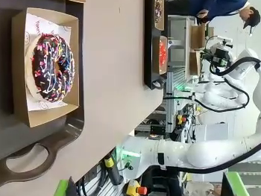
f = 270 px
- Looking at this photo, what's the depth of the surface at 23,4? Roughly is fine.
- It's 34 cm away.
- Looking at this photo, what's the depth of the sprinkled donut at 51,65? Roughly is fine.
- It's 35 cm away.
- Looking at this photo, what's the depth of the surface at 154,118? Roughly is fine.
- It's 281 cm away.
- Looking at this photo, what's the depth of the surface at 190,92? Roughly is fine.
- It's 316 cm away.
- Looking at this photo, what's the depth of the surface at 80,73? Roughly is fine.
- It's 46 cm away.
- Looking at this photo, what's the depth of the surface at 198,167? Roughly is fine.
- It's 104 cm away.
